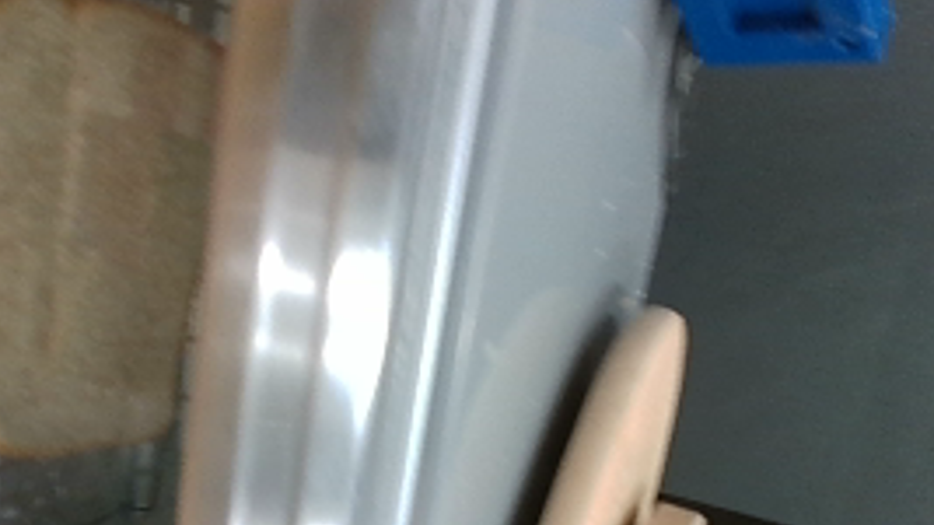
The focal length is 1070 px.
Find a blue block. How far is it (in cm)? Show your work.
Location: (746, 15)
Edges: (683, 19), (893, 19)
Size in pixels = 893 − 683 = 210 px
Physical size ≈ 4.4 cm
Depth = focal length × physical size / size in pixels = 1070 × 4.4 / 210 = 22.4 cm
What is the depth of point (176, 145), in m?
0.256
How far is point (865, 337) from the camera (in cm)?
45.6
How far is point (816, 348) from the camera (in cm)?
46.4
